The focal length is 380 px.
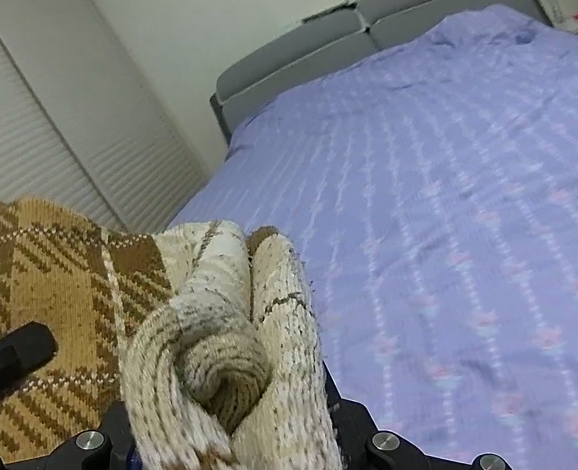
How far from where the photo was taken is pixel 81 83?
5.341ft

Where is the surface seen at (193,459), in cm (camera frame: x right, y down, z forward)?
(-1.7, 4.3, 6.1)

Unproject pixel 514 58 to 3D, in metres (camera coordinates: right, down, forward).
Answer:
(0.647, -0.502, 0.832)

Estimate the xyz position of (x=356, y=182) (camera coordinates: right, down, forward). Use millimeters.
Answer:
(119, -91, 642)

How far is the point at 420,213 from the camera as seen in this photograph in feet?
1.499

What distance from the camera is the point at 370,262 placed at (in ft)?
1.389

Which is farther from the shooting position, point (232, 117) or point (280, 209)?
point (232, 117)

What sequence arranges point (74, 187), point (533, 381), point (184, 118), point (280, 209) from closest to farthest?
point (533, 381)
point (280, 209)
point (74, 187)
point (184, 118)

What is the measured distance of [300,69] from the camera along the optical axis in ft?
5.695

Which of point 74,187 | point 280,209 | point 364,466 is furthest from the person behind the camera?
point 74,187

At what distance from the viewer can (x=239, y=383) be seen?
8.5 cm

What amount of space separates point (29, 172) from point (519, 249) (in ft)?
5.267

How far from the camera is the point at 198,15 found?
1900mm

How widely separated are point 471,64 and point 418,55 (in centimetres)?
36.9

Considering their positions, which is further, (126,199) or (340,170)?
(126,199)

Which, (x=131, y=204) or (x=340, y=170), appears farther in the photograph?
(x=131, y=204)

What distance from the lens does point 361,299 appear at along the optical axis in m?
0.382

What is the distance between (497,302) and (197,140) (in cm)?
225.8

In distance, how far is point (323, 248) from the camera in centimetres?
50.6

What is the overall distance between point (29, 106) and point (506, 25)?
1.956m

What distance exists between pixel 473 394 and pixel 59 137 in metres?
1.772

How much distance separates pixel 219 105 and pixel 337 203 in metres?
1.552

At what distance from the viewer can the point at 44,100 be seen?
1.388 metres
